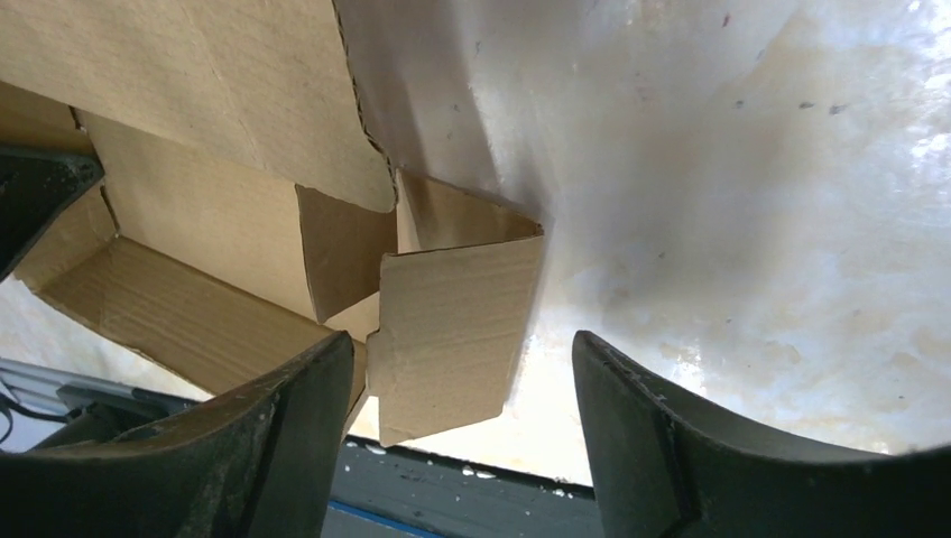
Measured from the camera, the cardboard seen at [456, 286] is 13.3 cm away.
